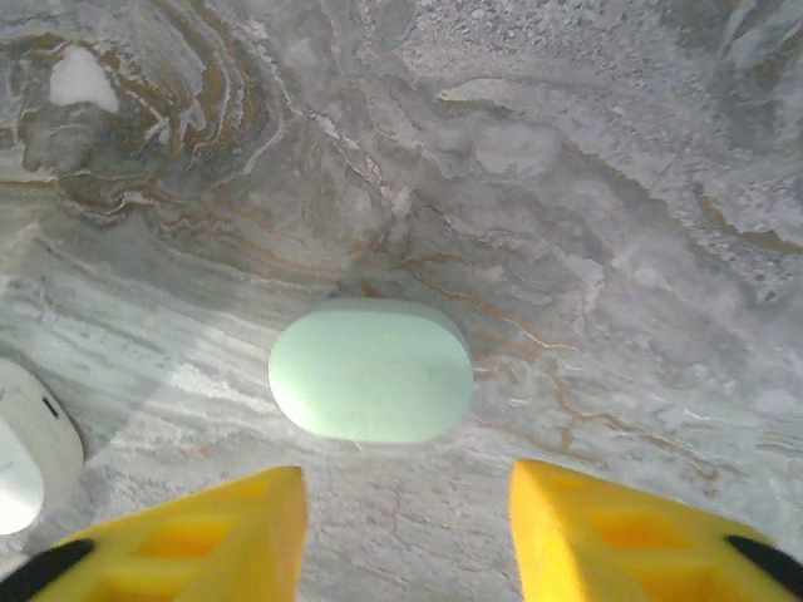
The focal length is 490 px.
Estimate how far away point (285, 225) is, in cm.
15.5
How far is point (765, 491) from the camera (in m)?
0.17
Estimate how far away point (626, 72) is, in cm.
13.8
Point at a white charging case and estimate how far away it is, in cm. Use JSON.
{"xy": [40, 442], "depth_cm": 16.0}
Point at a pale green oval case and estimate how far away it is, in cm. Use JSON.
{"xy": [366, 370], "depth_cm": 14.4}
